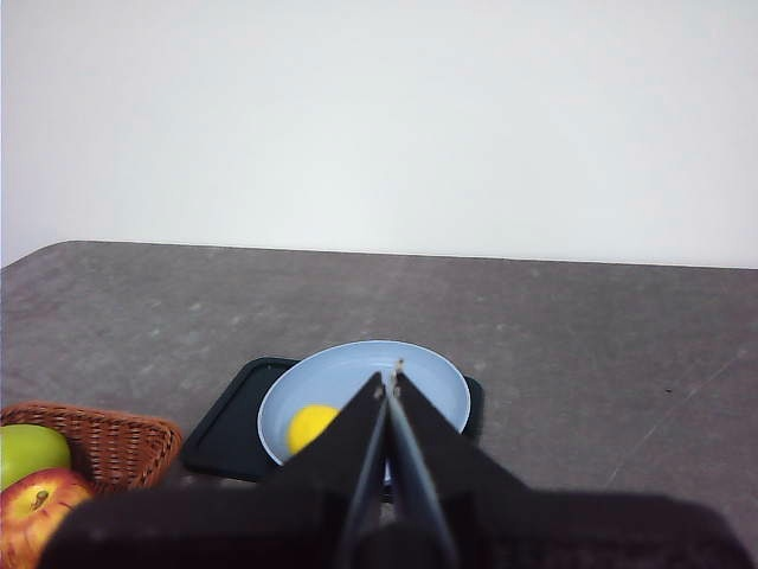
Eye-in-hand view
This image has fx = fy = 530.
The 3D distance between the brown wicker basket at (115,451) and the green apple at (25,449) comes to 6.7cm.
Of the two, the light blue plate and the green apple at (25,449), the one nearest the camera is the green apple.
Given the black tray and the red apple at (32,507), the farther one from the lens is the black tray.
